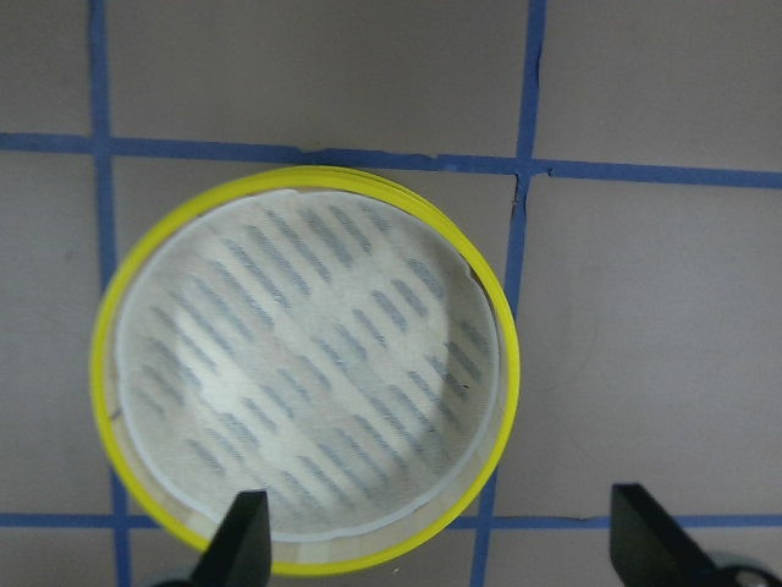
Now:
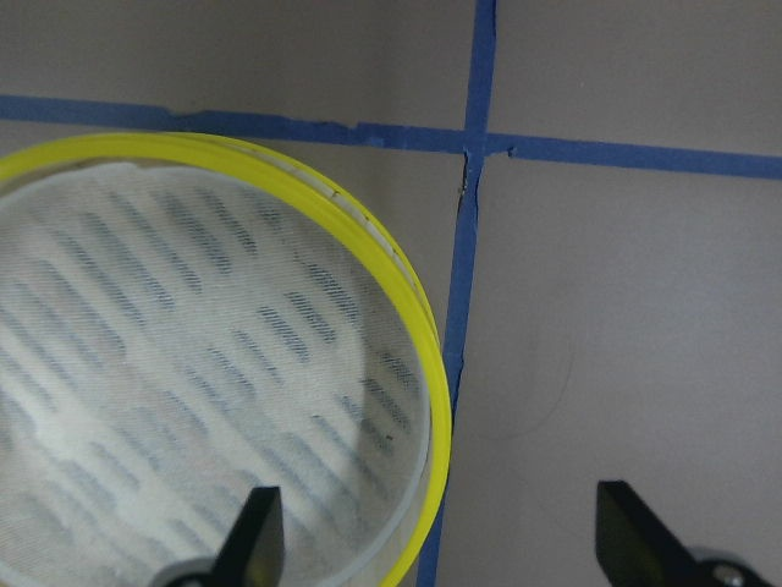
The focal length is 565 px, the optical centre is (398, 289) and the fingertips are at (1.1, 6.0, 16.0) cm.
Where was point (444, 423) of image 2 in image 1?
[515, 372]
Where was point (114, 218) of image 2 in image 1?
[270, 229]
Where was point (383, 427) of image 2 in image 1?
[461, 379]
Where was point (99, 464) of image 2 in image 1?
[248, 414]
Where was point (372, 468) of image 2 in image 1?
[452, 411]
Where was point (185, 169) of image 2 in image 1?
[328, 192]
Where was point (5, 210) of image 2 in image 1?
[194, 228]
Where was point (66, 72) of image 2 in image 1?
[227, 123]
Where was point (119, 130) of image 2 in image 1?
[267, 165]
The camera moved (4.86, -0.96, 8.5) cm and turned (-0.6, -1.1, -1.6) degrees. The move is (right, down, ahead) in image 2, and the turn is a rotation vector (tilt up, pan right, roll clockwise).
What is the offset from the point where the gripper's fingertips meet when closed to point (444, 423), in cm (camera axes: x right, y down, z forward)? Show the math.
Same point in image 1: (515, 372)
Lens distortion: small
Without the rotation = (515, 372) rotated by (0.6, 1.1, 1.6) degrees = (524, 370)
Shift in x = 524 - 444 = 80 px
Pixels from centre = 524 - 398 = 126 px
Depth = (focal length · move right - pixels from centre · move ahead) / shift = (565 · 4.86 - 126 · 8.5) / 80 = (2745.9 - 1071) / 80 = 1674.9 / 80 = 20.9 cm
Right of the camera = (x - centre x) · depth / focal length = (444 - 398) · 20.9 / 565 = 1.7 cm
Down from the camera = (y - centre y) · depth / focal length = (423 - 289) · 20.9 / 565 = 5.0 cm
From the fingertips = (right, down, depth) - fingertips = (1.7, 5.0, 20.9) - (1.1, 6.0, 16.0) = (0.6, -1.0, 4.9) cm
Is that point where the fingertips would close? no
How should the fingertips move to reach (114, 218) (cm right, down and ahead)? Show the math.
Same point in image 1: (270, 229)
Lens distortion: small
Without the rotation = (270, 229) rotated by (0.6, 1.1, 1.6) degrees = (283, 220)
Shift in x = 283 - 114 = 169 px
Pixels from centre = 283 - 398 = -115 px
Depth = (focal length · move right - pixels from centre · move ahead) / shift = (565 · 4.86 - (-115) · 8.5) / 169 = (2745.9 - (-977.5)) / 169 = 3723.4 / 169 = 22.0 cm
Right of the camera = (x - centre x) · depth / focal length = (114 - 398) · 22.0 / 565 = -11.1 cm
Down from the camera = (y - centre y) · depth / focal length = (218 - 289) · 22.0 / 565 = -2.8 cm
From the fingertips = (right, down, depth) - fingertips = (-11.1, -2.8, 22.0) - (1.1, 6.0, 16.0) = (-12.2, -8.8, 6.0) cm
Is that point where the fingertips would close? no
